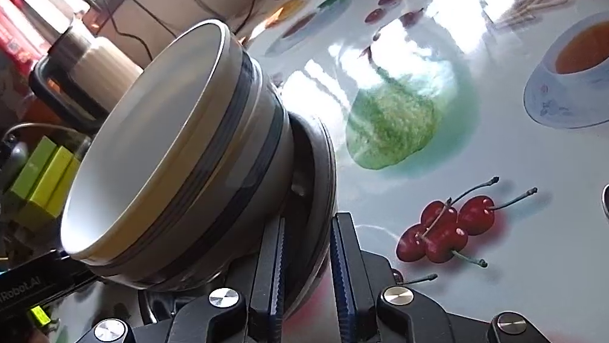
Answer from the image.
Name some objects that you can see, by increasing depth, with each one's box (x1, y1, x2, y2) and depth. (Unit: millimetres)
white striped bowl: [61, 21, 293, 289]; 95 mm
metal plate: [138, 112, 336, 323]; 125 mm
electric kettle: [29, 19, 142, 135]; 568 mm

